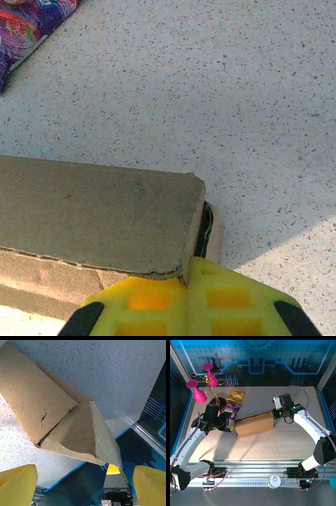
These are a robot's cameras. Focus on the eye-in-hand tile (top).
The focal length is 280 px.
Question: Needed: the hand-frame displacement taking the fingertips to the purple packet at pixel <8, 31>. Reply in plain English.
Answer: 19.8 cm to the left, 7.7 cm up and 26.9 cm forward, relative to the hand.

